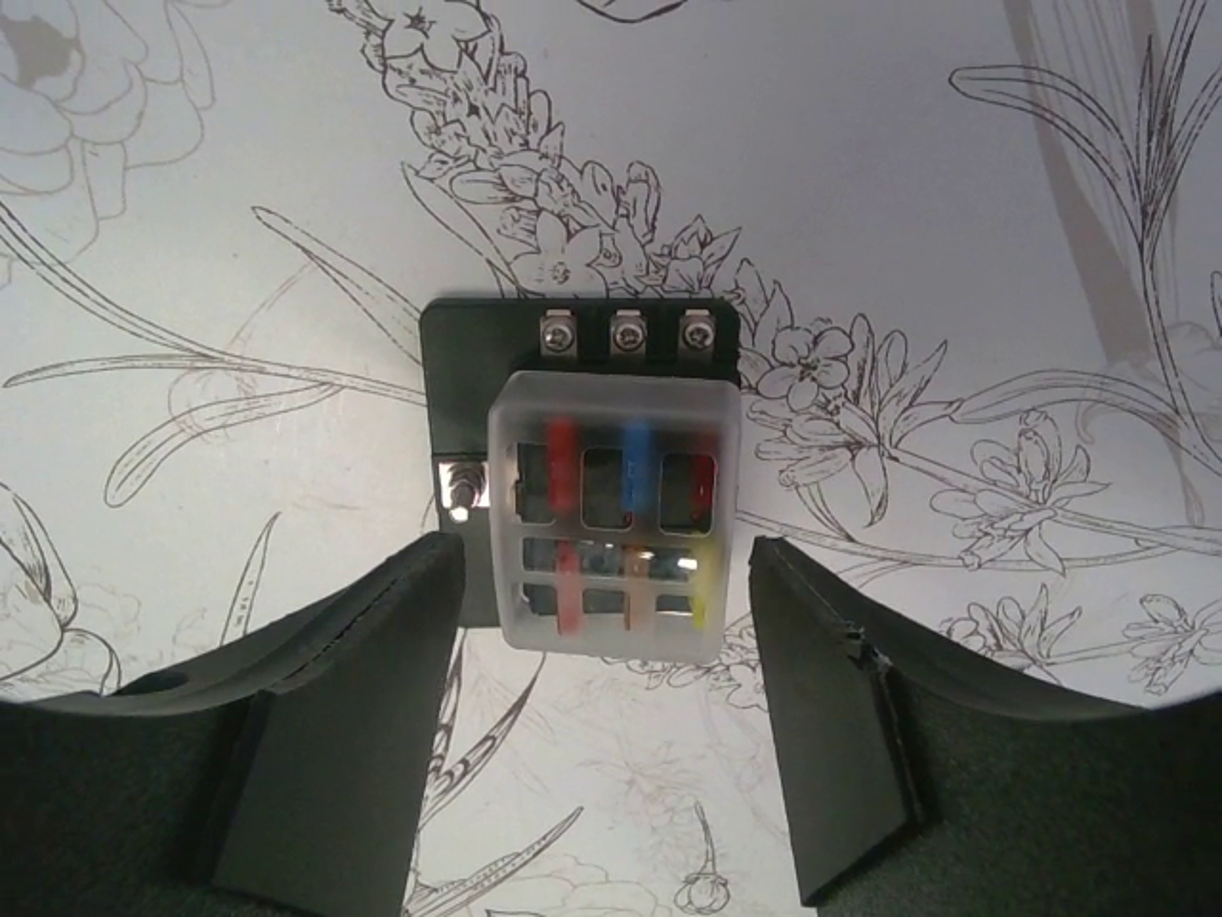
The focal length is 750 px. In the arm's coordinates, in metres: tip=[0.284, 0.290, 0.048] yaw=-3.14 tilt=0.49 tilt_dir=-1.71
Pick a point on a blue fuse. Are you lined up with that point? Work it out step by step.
Blue fuse: at (638, 488)
Going straight down, the gripper lands at: (587, 533)
Gap right in the image ≈ 0.011 m
Gap up in the image ≈ 0.010 m
Image right, in the arm's axes = (cos(yaw), sin(yaw)) = (cos(-3.14), sin(-3.14)) = (-1.000, -0.002)
Image up, in the arm's axes = (-sin(yaw), cos(yaw)) = (0.002, -1.000)
Move = gap right × image right + gap up × image up = 0.011 × (-1.000, -0.002) + 0.010 × (0.002, -1.000) = (-0.011, -0.010) m
Target = tip + move = (0.284, 0.290) + (-0.011, -0.010) = (0.273, 0.280) m
Length of the move = √((-0.011)² + (-0.010)²) = 0.015 m
Lined up (within 0.02 m)? 0.015 < 0.02, so yes
